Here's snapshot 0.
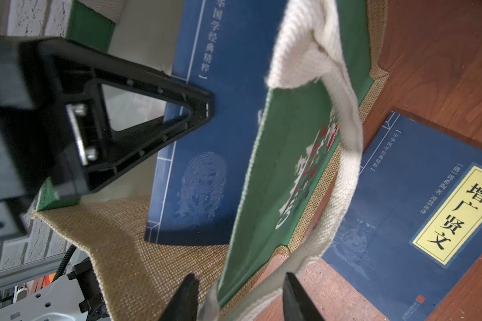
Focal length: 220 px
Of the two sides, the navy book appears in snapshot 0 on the right.
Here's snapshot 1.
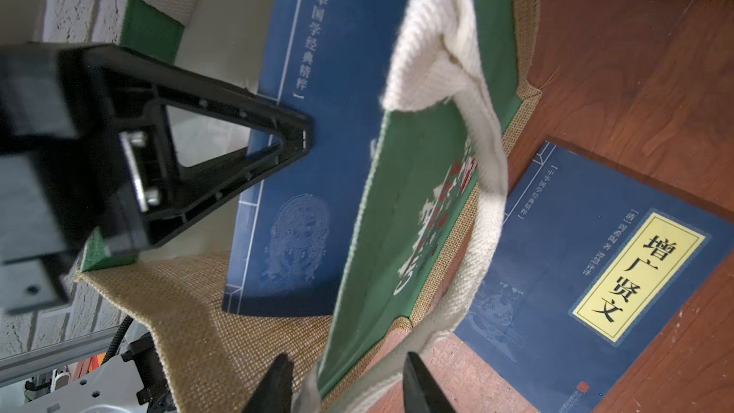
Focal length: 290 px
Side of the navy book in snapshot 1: right.
